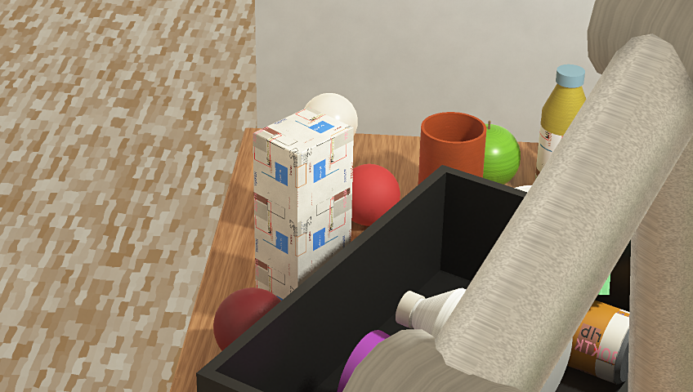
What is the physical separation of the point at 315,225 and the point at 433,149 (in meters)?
0.213

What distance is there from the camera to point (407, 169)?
1.654 meters

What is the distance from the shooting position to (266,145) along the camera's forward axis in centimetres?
131.2

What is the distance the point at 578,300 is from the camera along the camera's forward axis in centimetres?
63.6

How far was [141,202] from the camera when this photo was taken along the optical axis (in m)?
3.135

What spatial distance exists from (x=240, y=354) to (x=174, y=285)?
1723mm

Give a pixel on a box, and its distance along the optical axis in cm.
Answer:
(301, 198), 131.3 cm

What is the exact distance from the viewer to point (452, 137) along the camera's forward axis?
156.3 cm

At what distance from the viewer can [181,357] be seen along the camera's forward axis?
1345 millimetres

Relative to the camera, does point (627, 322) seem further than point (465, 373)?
Yes

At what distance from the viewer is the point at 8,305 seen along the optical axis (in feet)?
9.189

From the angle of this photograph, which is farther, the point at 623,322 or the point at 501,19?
the point at 501,19

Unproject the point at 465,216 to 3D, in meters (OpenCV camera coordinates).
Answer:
(0.119, 0.020, 1.423)

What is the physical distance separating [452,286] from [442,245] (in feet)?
0.141

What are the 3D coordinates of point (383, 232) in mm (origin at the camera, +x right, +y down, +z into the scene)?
(35, 34, 1329)

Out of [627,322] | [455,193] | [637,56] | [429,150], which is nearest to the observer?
[637,56]

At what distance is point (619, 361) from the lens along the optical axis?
128.0cm

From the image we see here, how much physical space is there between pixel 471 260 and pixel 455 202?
66mm
